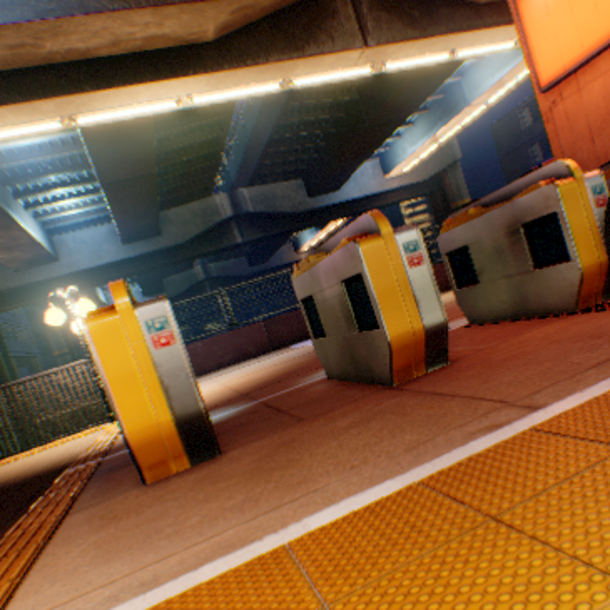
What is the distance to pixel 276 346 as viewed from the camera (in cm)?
1577

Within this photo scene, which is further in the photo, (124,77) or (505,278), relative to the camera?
(124,77)

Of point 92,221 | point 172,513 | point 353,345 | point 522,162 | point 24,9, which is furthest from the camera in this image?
point 522,162

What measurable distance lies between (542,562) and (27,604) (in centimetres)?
184

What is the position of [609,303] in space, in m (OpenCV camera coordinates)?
(2.43, -0.01, 4.04)

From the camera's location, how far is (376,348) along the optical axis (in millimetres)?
3828

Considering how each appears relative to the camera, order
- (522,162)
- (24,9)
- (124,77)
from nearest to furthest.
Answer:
(24,9), (124,77), (522,162)

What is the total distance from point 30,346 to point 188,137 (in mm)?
39353

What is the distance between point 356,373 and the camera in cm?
444

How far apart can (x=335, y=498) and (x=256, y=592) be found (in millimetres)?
573

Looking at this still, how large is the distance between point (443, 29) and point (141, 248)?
22.1 meters

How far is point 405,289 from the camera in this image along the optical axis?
366cm

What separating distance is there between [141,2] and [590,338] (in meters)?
10.3

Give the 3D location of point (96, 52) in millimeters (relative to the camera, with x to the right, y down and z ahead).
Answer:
(-3979, -4855, 11286)

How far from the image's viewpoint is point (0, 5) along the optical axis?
983 cm

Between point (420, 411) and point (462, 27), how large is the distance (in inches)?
540

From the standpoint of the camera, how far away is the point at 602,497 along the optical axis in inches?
48.9

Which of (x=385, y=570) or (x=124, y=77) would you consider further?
(x=124, y=77)

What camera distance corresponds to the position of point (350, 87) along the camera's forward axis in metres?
23.5

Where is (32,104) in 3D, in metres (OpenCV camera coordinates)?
(-5.16, -3.81, 11.23)

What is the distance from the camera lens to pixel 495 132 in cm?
4698

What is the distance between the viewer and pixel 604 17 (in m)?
7.76

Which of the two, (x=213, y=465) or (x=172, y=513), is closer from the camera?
(x=172, y=513)
